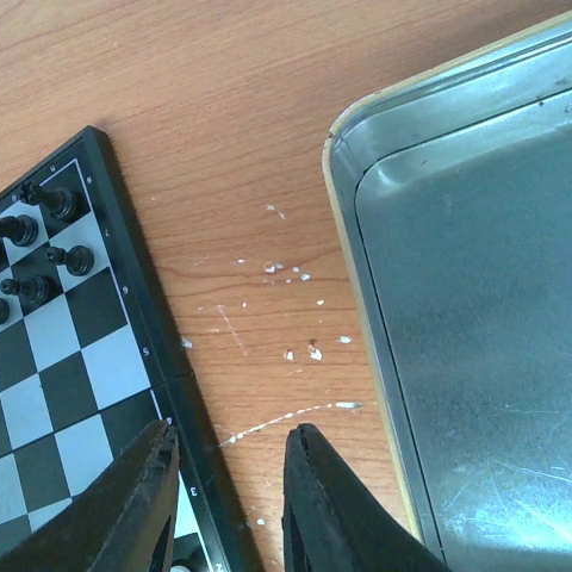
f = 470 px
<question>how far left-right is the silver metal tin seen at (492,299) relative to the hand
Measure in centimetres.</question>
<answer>right 9.3 centimetres</answer>
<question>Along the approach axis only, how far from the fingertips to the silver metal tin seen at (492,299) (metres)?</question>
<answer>0.078 metres</answer>
